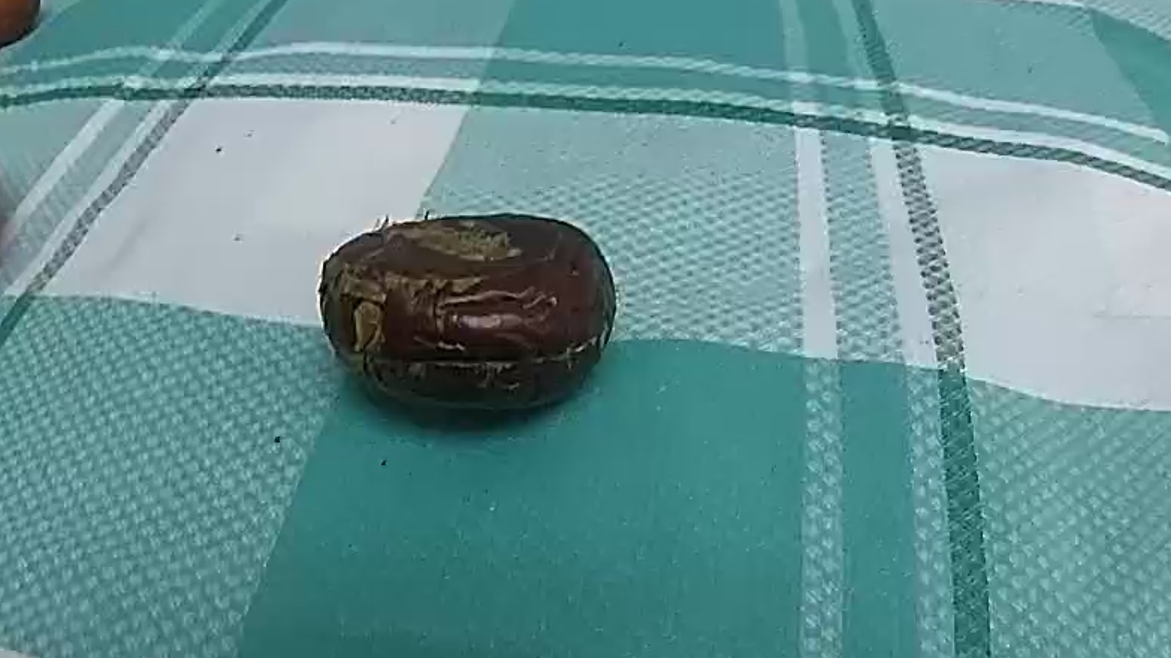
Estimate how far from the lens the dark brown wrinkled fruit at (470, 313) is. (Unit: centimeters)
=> 12.5 centimeters.
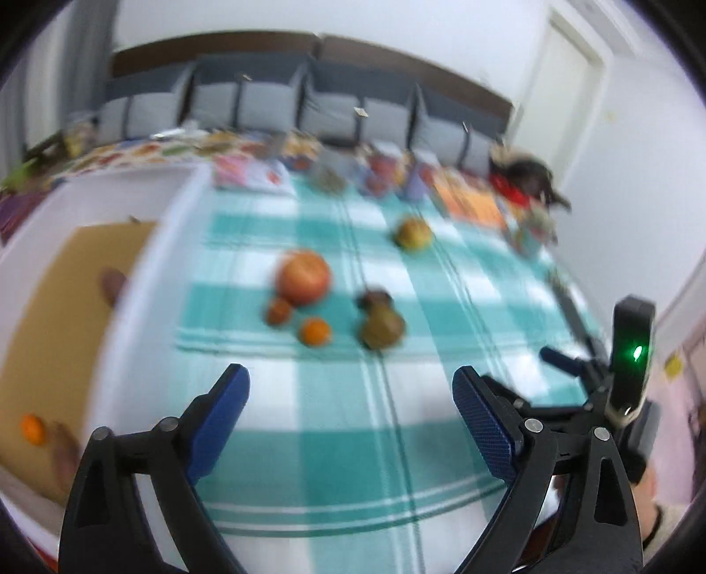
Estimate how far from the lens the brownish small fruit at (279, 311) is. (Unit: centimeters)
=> 28.2 centimeters.
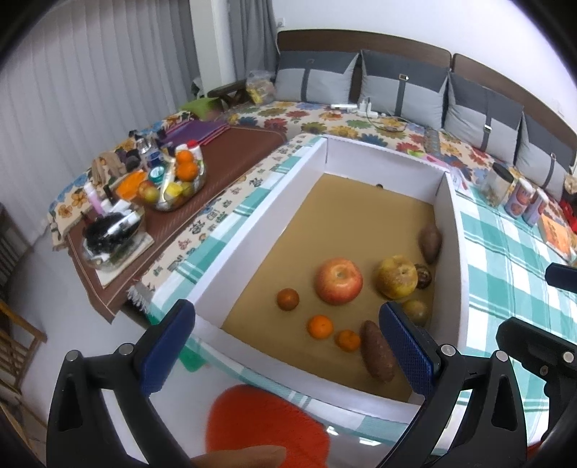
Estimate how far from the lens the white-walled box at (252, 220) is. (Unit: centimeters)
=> 30.6 centimeters.
